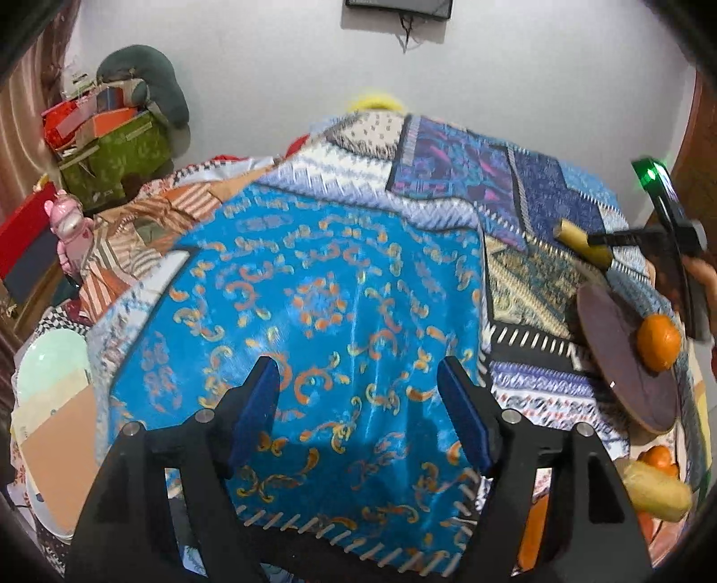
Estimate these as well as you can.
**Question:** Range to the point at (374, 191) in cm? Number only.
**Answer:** 26.5

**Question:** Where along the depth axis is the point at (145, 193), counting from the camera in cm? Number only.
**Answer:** 57.0

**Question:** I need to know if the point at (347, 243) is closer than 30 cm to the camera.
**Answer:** yes

